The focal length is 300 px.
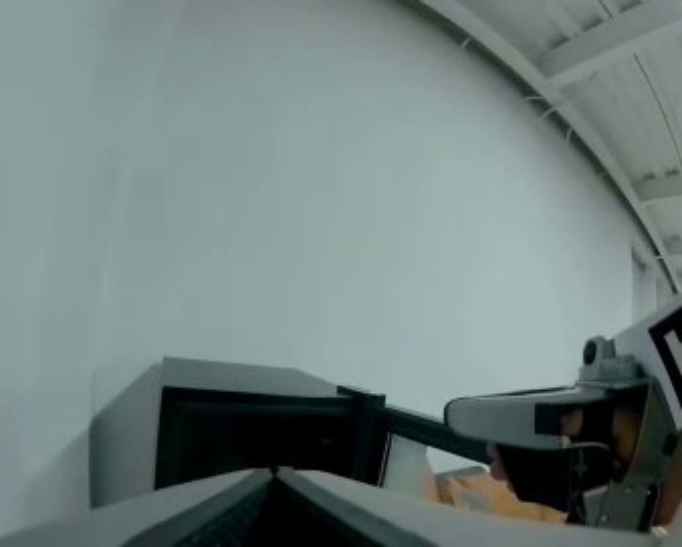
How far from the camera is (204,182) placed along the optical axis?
2.509 ft

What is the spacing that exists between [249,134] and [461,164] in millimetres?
923

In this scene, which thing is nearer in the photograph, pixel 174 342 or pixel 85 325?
pixel 85 325

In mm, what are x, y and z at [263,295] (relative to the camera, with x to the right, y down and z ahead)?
(-210, 58, 811)

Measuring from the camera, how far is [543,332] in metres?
1.59

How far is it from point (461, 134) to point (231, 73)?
3.329ft

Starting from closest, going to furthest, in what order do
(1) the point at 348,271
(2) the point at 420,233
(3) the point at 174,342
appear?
(3) the point at 174,342, (1) the point at 348,271, (2) the point at 420,233

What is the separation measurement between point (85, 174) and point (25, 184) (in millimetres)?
146

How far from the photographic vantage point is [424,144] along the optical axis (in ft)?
4.05

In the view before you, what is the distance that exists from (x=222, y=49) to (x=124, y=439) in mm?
1204

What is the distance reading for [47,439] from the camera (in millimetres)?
408

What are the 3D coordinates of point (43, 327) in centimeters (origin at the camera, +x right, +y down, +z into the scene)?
(-64.1, 9.7, 45.7)

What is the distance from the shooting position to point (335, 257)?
0.95m

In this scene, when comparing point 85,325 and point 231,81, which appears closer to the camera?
point 85,325

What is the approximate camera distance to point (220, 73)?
0.84 meters

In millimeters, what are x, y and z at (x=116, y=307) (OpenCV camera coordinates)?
(-528, 67, 591)

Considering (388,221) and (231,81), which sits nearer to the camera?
(231,81)

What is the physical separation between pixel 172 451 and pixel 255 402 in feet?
0.49

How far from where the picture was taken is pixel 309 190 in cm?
93.2

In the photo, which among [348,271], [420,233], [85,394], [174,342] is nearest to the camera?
[85,394]

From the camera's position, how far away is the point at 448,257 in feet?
3.98

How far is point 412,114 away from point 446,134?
0.20 meters

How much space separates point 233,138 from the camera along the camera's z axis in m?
0.83
